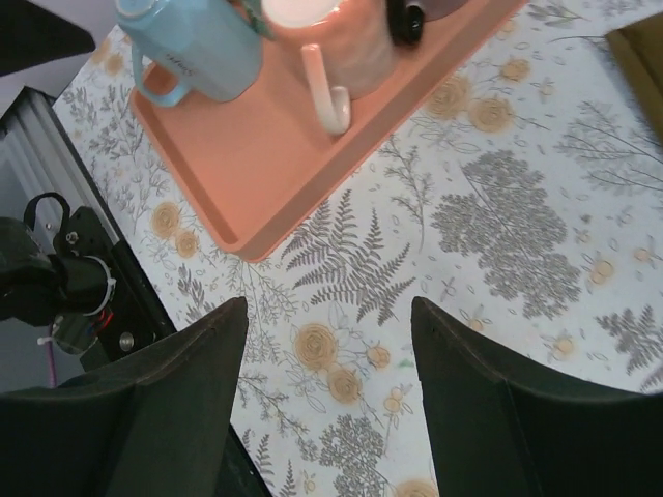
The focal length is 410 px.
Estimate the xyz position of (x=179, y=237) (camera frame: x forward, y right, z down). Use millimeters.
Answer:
(424, -159, -16)

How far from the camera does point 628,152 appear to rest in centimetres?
28.1

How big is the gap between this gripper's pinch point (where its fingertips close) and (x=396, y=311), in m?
0.192

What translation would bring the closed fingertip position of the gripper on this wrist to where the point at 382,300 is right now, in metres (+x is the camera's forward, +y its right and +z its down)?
(0.187, 0.043, 0.020)

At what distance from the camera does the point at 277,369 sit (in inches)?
14.42

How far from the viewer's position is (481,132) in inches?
12.61

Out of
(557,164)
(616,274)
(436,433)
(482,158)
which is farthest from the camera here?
(482,158)

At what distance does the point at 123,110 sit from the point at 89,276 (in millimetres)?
203

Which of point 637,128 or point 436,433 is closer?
point 436,433

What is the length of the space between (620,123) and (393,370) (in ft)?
0.806

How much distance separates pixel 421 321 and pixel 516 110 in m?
0.251

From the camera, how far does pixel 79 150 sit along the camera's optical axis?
49.8 centimetres

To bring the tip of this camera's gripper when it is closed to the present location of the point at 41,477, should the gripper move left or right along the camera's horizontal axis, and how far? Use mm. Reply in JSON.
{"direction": "left", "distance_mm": 35}

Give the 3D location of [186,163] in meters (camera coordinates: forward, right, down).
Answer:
(0.411, -0.147, -0.091)

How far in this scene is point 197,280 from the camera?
0.410 m

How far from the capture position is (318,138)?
1.168ft

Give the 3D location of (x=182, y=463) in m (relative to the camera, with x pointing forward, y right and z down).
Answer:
(0.087, -0.032, 0.046)

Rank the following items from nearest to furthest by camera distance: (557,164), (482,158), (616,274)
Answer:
(616,274), (557,164), (482,158)

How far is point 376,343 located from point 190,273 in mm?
205

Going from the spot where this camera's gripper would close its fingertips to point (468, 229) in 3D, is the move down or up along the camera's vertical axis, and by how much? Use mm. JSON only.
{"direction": "up", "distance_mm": 38}

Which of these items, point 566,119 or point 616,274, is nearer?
point 616,274

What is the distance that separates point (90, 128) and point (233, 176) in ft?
0.795

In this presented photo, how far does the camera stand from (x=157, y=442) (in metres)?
0.075

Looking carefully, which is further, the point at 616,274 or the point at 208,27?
the point at 208,27

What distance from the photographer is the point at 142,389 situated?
0.070 metres

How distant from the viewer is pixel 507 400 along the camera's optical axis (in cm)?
6.8

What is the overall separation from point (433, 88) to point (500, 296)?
0.582ft
